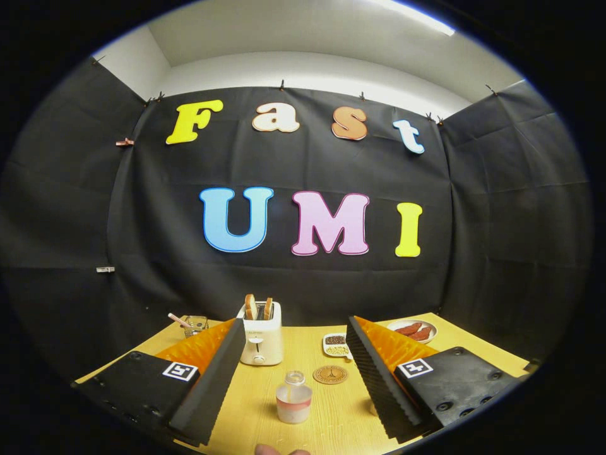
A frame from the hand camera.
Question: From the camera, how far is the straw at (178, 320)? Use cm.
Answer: about 47.6 centimetres

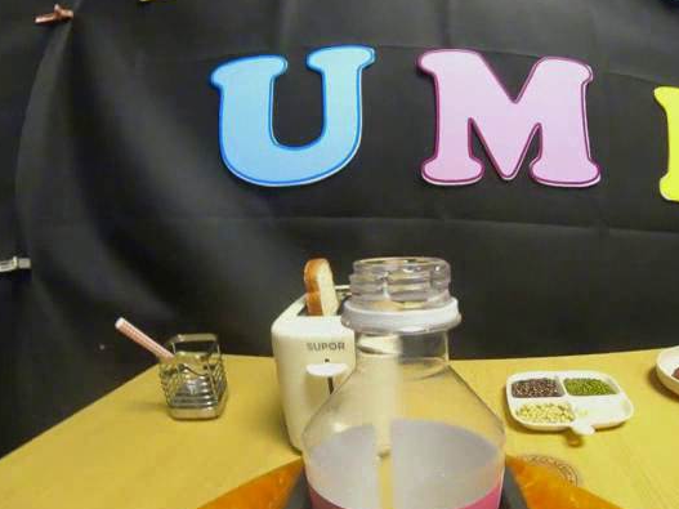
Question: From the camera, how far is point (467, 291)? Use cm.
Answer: about 71.9 centimetres

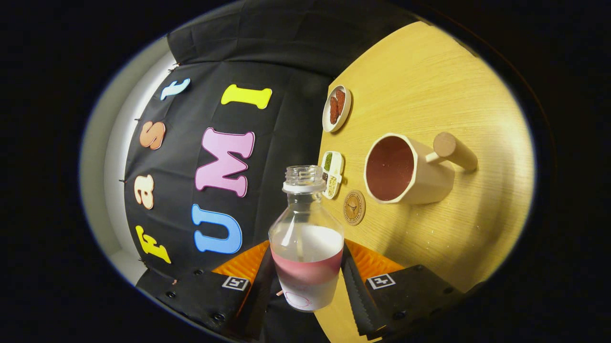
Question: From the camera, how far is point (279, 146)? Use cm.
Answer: about 74.7 centimetres

